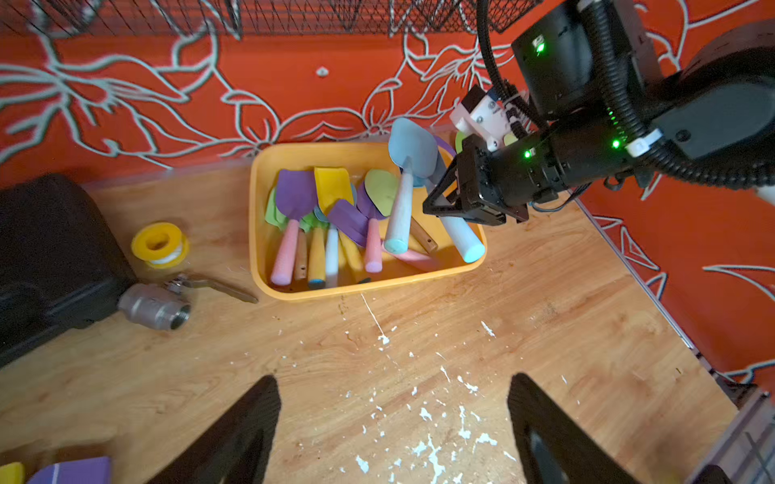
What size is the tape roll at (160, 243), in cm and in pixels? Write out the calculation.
True size ≈ 6.6 cm
Edges: (145, 226), (174, 265)
Size in pixels = sqrt((174 - 145)^2 + (265 - 226)^2) = 49 px
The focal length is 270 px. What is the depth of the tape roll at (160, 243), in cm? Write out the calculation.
Distance from the camera = focal length * true size / size in pixels = 270 * 6.6 / 49 = 36.4 cm
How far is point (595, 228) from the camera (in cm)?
62.1
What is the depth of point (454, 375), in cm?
40.6
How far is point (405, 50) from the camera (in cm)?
49.9
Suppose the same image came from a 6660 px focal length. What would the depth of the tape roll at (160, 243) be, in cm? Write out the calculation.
Distance from the camera = focal length * true size / size in pixels = 6660 * 6.6 / 49 = 897.1 cm
